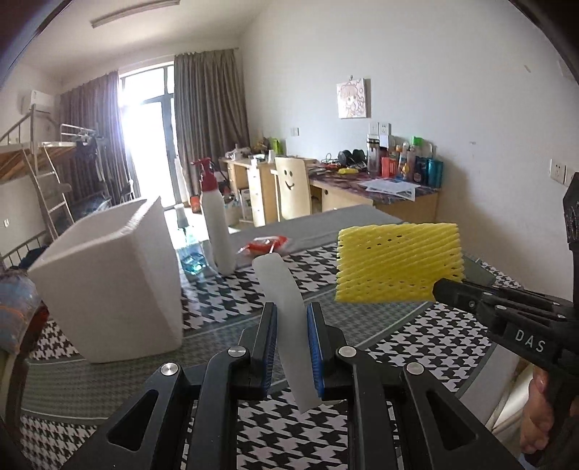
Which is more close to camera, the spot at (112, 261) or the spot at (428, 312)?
spot at (112, 261)

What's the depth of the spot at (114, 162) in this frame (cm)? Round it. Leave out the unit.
244

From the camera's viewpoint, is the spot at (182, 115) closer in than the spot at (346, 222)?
No.

